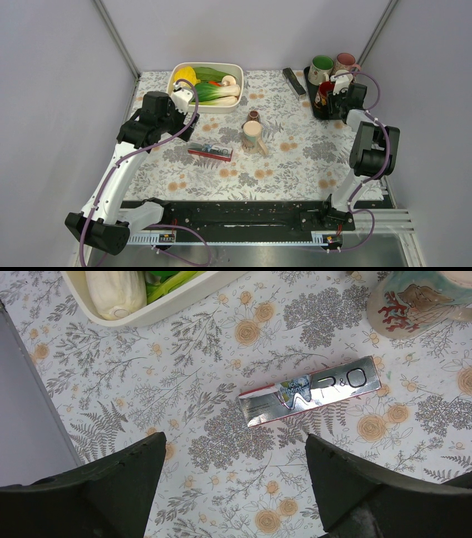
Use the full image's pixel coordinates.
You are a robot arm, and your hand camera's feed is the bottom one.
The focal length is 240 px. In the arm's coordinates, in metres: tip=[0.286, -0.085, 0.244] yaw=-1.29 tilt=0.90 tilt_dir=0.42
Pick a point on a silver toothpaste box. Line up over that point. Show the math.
Silver toothpaste box: pixel (311, 390)
Spot straight below the gripper: (258, 421)
Offset right in the picture ~ 0.073 m
Offset up in the picture ~ 0.043 m
Picture right, in the arm's axes = (cos(yaw), sin(yaw)) = (cos(-1.29), sin(-1.29)) = (0.277, -0.961)
Picture up, in the arm's axes = (-sin(yaw), cos(yaw)) = (0.961, 0.277)
Move = offset right * picture right + offset up * picture up = 0.073 * (0.277, -0.961) + 0.043 * (0.961, 0.277) = (0.062, -0.058) m
New position = tip + move = (0.286, -0.085) + (0.062, -0.058) = (0.348, -0.143) m
Distance to move = sqrt(0.062**2 + (-0.058)**2) = 0.085 m
Lined up to begin with (within 0.02 m)? 0.085 >= 0.02, so no
